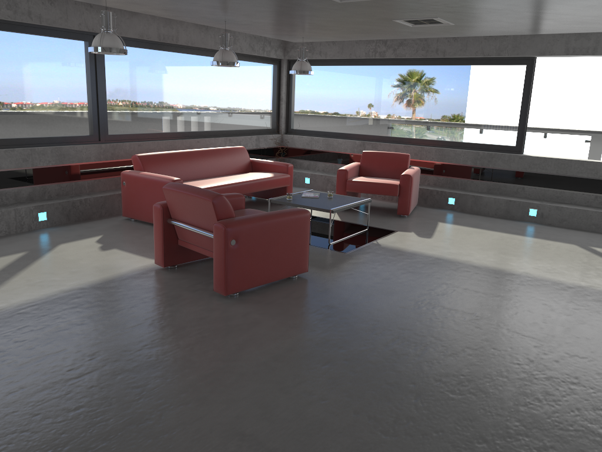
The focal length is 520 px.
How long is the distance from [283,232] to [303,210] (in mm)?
335

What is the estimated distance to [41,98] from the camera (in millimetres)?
6710

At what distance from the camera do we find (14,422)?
2716 millimetres

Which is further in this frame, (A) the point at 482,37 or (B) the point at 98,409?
(A) the point at 482,37

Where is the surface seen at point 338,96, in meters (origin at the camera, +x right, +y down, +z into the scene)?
(0.74, -2.51, 10.13)

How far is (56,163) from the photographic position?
270 inches

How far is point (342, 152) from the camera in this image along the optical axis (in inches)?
397

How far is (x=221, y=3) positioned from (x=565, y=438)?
495cm

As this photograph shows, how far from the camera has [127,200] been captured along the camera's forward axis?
7.00 meters

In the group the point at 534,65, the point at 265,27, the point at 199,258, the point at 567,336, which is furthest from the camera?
the point at 534,65

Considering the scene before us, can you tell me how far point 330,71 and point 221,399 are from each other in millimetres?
8254

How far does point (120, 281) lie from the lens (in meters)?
4.79

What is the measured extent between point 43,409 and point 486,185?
7.51 meters

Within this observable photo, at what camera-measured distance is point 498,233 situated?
7.19 m

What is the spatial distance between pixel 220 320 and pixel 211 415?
4.10ft

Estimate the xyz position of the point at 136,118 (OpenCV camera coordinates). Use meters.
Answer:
(-2.51, -1.64, 7.96)

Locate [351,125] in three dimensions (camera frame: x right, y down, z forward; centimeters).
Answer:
(98, -194, 1007)

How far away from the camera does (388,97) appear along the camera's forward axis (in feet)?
31.3

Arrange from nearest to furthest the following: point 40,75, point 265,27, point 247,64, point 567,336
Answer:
point 567,336, point 40,75, point 265,27, point 247,64

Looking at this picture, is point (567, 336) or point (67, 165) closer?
point (567, 336)

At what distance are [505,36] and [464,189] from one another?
2.47 meters

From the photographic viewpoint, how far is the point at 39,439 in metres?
2.59

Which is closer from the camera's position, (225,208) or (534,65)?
(225,208)
